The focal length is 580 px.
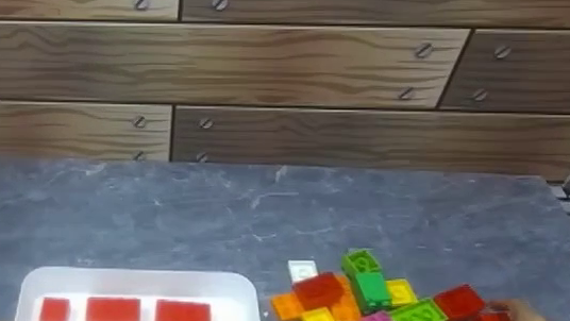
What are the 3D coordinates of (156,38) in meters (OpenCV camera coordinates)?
(-0.158, -0.155, 0.719)

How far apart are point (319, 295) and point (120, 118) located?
354 mm

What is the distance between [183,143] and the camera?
33.35 inches

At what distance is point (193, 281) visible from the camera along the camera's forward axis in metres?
0.678

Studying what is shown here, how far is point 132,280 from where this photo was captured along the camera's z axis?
666 mm

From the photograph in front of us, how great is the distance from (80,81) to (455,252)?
1.760 feet

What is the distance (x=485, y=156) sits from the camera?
0.946 m

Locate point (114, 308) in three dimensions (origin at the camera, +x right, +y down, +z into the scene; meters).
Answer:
(-0.192, 0.172, 0.643)

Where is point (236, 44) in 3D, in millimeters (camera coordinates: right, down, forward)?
(-61, -147, 748)

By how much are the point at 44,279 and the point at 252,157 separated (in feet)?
1.201

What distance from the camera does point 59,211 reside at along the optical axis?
746 mm

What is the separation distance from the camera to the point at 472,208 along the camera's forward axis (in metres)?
0.904

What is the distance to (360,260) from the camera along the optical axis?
76.4 cm

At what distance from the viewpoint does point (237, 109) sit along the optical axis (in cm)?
81.7

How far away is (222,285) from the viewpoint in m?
0.676

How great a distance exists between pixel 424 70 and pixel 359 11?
0.132 metres
